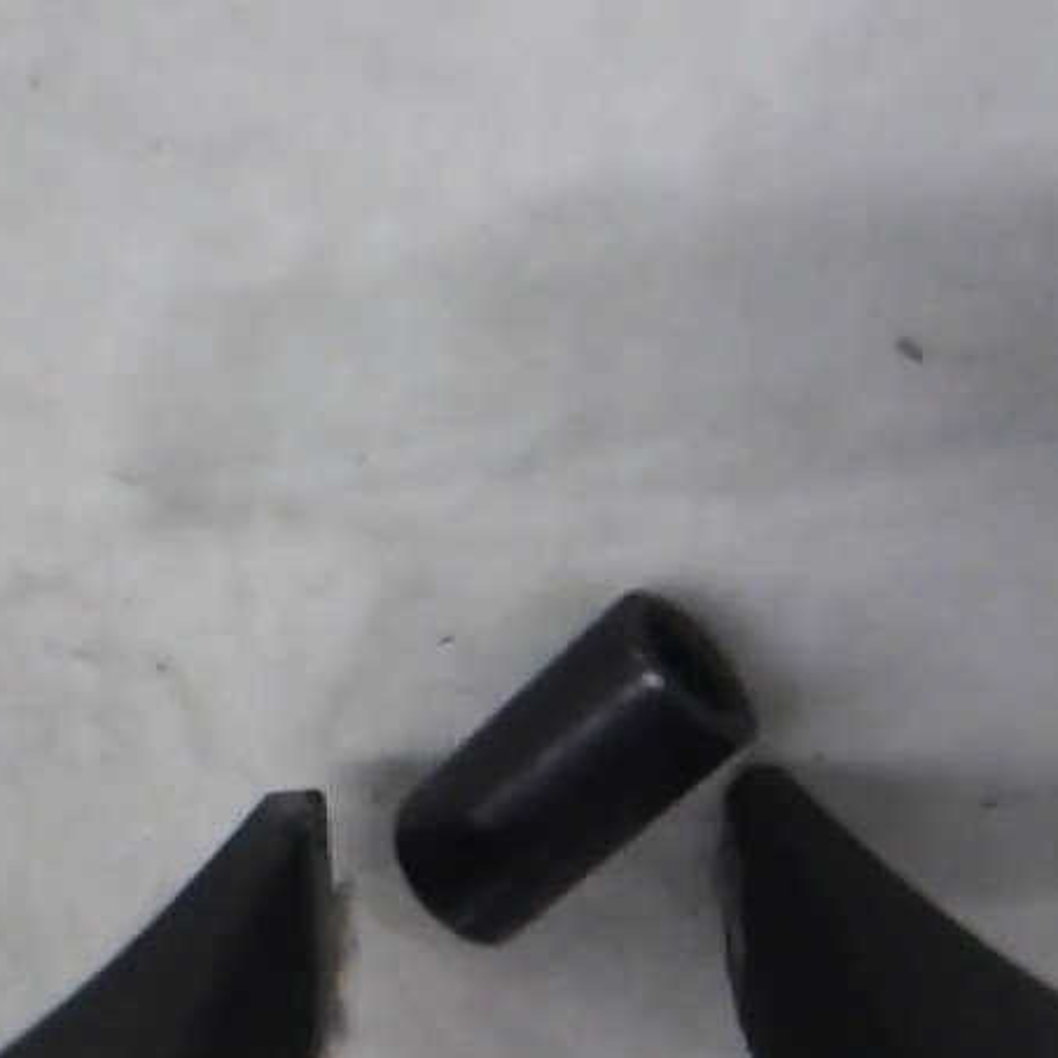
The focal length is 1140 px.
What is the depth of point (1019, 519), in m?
0.100
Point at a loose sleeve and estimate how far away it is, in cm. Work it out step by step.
Location: (571, 767)
Edge pixels: (419, 897), (713, 644)
Span in pixels = sqrt((713 - 419)**2 + (897 - 644)**2) = 388 px
Physical span ~ 3.7 cm
Depth = focal length * physical span / span in pixels = 1140 * 3.7 / 388 = 10.9 cm
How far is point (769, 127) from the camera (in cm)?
9.2
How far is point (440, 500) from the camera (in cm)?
10.7
